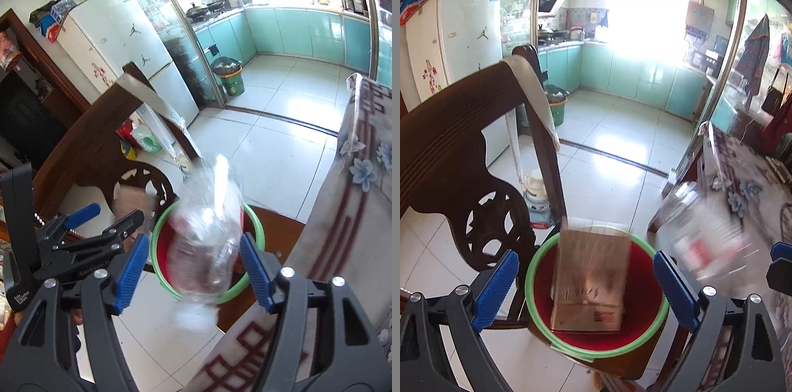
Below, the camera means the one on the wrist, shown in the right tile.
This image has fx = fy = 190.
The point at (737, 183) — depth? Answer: 37.2 centimetres.
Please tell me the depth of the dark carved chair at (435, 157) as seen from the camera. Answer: 15.0 centimetres.
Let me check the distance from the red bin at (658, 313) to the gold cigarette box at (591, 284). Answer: 13.2 centimetres.
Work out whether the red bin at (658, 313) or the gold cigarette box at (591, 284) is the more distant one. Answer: The gold cigarette box.
